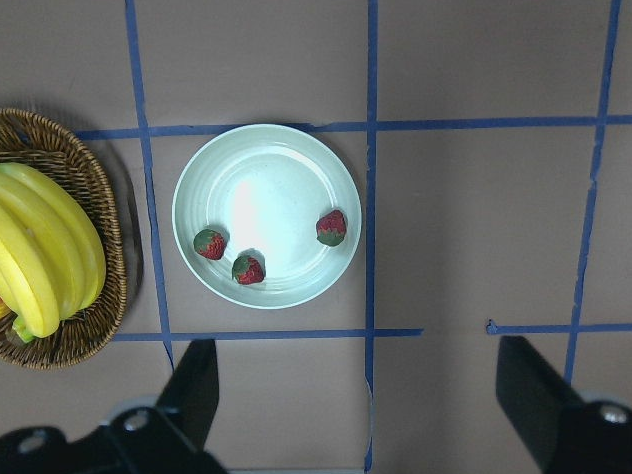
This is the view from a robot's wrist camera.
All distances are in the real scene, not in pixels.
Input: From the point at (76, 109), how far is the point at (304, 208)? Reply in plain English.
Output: They're about 25.6 centimeters apart.
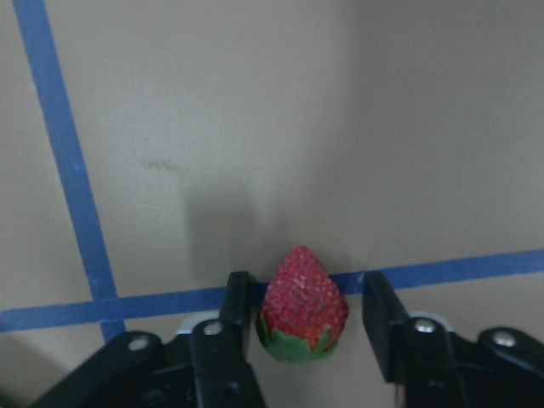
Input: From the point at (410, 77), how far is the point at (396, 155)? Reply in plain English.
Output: They're about 2.6 centimeters apart.
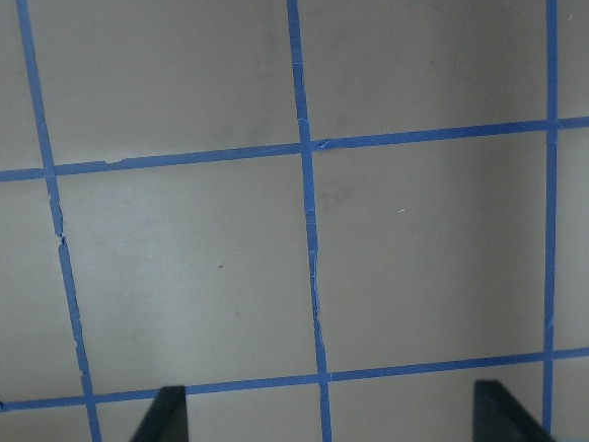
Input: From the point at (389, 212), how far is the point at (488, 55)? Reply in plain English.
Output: They're about 17.3 centimeters apart.
